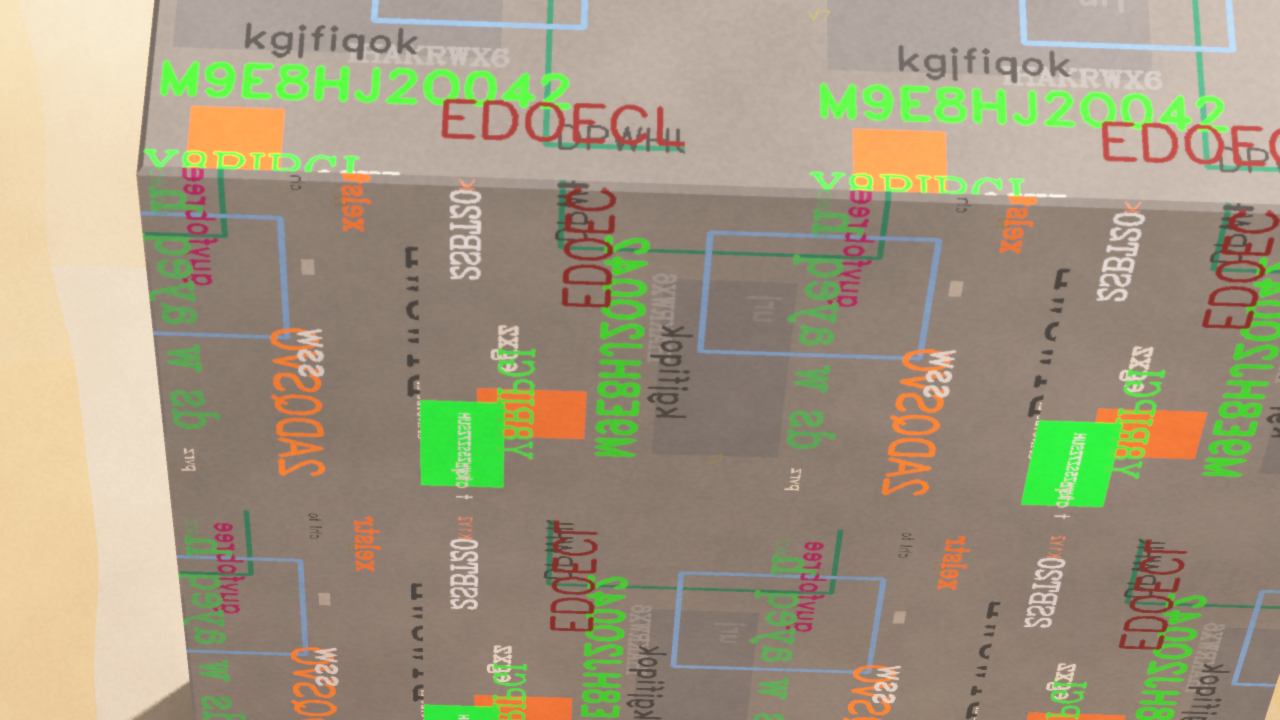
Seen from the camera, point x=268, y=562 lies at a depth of 0.56 m.
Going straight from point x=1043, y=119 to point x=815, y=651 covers 0.11 m.
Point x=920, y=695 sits 0.59 m from the camera.
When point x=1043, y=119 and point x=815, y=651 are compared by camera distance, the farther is point x=815, y=651.
